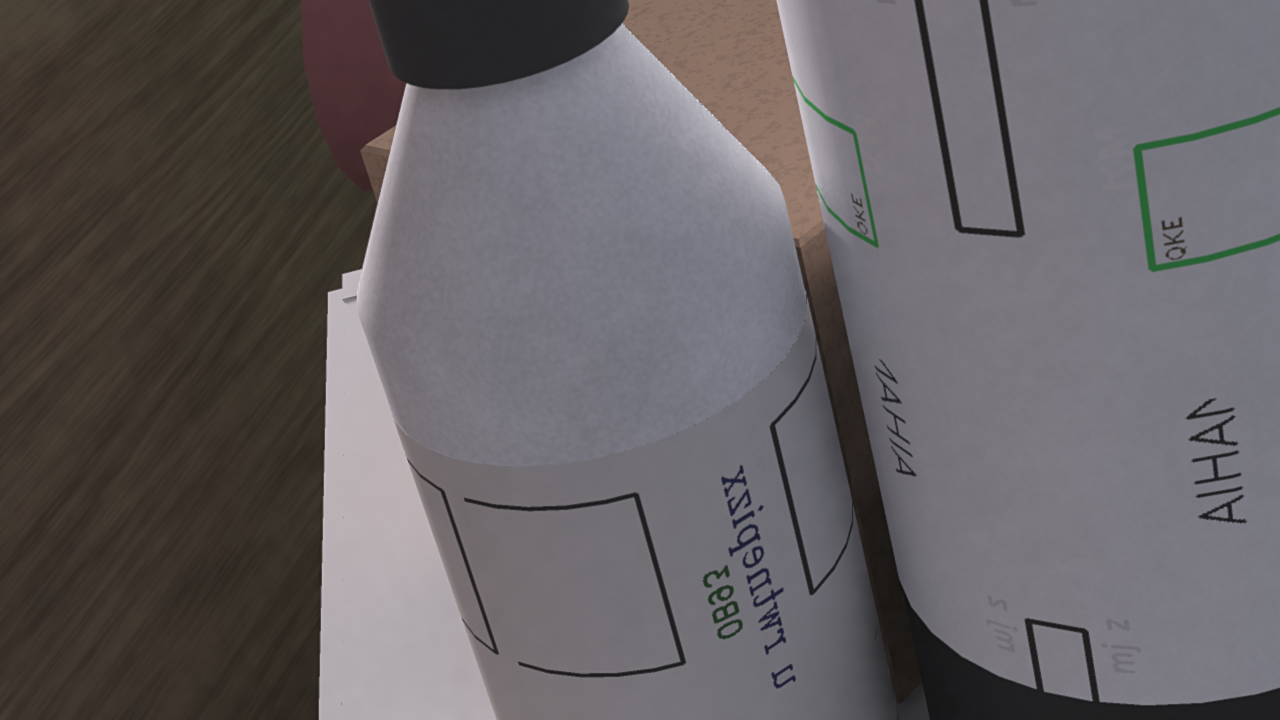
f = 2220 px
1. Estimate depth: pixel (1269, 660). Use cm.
26.8
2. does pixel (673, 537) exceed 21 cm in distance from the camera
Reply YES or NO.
YES
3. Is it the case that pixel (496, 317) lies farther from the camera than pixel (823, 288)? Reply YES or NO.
NO
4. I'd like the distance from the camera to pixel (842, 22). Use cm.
24.2
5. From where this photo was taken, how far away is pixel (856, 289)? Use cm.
26.9
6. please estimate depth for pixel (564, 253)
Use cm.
25.8
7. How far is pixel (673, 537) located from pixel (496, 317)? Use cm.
3.6
